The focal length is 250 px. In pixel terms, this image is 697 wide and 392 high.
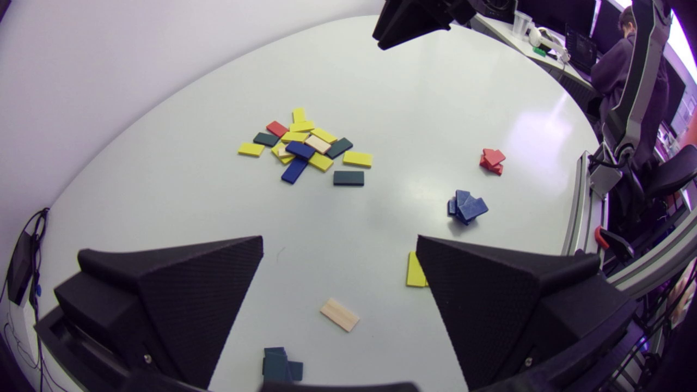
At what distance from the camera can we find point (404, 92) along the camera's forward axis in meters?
0.474

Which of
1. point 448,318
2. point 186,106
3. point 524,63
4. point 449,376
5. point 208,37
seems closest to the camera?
point 448,318

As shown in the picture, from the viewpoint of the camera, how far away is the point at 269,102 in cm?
47.0

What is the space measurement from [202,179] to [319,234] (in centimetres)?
21.6

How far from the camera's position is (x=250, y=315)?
23.8cm

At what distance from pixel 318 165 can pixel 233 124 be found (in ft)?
0.670

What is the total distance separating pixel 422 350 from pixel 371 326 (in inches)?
2.53

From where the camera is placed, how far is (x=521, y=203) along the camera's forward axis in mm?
307

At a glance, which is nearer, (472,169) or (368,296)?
(368,296)

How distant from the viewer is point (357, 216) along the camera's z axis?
0.312m

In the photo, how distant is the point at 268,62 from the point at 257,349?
2.035ft

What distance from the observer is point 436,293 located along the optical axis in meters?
0.089

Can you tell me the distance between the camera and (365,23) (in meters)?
0.753

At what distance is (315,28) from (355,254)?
30.03 inches

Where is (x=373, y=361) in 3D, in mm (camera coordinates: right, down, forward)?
(38, 193, 205)

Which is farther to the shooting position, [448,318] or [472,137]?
[472,137]

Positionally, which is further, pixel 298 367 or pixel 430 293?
pixel 430 293

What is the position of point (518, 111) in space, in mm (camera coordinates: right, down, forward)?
(416, -152, 442)

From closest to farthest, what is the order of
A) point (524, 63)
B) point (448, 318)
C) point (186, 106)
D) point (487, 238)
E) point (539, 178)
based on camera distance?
point (448, 318) < point (487, 238) < point (539, 178) < point (186, 106) < point (524, 63)

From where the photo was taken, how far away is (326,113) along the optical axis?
0.437 metres

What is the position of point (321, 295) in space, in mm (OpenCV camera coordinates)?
(-19, 131, 254)

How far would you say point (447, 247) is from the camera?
84 millimetres

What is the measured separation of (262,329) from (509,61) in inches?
36.99
